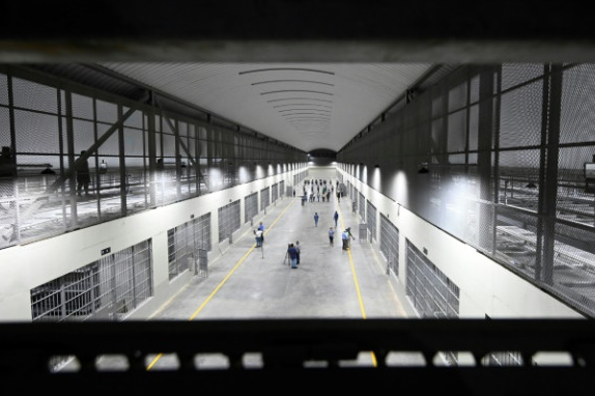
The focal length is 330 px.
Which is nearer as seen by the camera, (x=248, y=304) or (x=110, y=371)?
(x=110, y=371)

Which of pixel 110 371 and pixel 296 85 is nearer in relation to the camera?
pixel 110 371

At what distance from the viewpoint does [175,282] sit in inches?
629

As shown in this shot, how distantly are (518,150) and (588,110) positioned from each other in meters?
1.70

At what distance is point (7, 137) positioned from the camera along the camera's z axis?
28.6ft

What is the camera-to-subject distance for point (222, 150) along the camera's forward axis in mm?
24858

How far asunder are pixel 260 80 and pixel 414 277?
36.0 ft

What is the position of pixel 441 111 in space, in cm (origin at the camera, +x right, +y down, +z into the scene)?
(454, -273, 1013)

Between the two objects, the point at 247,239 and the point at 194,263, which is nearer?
the point at 194,263

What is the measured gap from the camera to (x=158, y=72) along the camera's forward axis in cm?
1211

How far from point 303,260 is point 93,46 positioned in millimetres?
18543

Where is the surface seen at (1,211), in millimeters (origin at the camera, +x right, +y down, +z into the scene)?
(-13419, 594, 16142)

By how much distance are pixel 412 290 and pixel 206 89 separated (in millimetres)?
12609

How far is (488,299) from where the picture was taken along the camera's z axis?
267 inches

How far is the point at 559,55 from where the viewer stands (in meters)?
1.66

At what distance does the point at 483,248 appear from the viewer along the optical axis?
23.5ft

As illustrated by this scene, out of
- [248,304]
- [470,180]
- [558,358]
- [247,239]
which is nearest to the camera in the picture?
[558,358]

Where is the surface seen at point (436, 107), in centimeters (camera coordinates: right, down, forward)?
(458, -298, 1053)

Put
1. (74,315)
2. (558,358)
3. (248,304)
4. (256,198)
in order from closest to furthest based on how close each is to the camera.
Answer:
(558,358)
(74,315)
(248,304)
(256,198)

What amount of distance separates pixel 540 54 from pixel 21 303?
10862mm

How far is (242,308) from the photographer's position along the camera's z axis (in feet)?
45.1

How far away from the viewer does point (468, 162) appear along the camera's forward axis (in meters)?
8.22

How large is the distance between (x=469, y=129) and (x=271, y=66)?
29.3ft
